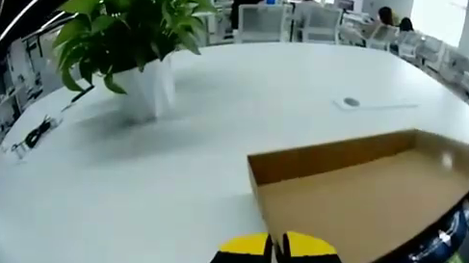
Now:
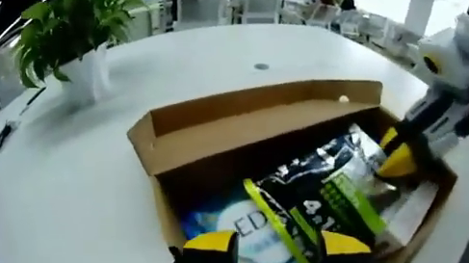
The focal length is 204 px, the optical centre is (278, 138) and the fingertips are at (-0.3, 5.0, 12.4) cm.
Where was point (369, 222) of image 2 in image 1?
out of view
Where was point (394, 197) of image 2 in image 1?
out of view
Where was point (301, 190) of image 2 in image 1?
out of view
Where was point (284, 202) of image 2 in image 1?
out of view
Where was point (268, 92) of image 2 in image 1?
[373, 143]
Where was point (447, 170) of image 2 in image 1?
out of view
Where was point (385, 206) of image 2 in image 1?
out of view
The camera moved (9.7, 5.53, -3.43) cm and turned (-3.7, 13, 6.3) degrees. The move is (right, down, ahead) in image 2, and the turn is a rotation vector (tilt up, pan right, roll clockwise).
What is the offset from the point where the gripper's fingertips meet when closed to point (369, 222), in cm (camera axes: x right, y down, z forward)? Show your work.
Match in image 1: out of view, so can't triangulate
Depth ~ 16.9 cm
Right of the camera ~ 8.6 cm
Down from the camera ~ 7.9 cm
Offset = (right, down, depth) - fingertips = (8.6, 7.9, 16.9) - (-0.3, 5.0, 12.4) = (8.9, 2.9, 4.5) cm
Between the fingers? no
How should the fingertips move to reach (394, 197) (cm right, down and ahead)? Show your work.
Match in image 1: out of view, so can't triangulate
Depth ~ 18.5 cm
Right of the camera ~ 12.2 cm
Down from the camera ~ 6.2 cm
Offset = (right, down, depth) - fingertips = (12.2, 6.2, 18.5) - (-0.3, 5.0, 12.4) = (12.5, 1.2, 6.1) cm
Between the fingers? no
